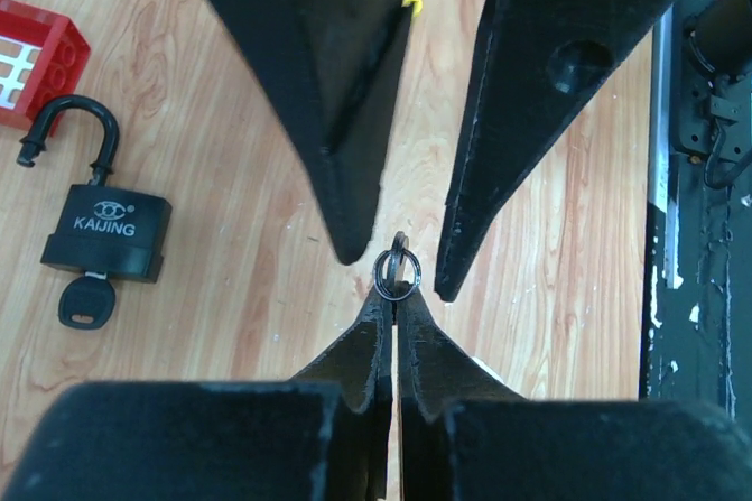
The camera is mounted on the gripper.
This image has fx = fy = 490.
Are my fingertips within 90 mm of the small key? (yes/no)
No
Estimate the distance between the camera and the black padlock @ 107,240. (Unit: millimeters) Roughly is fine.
261 mm
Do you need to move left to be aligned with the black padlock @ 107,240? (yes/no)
Yes
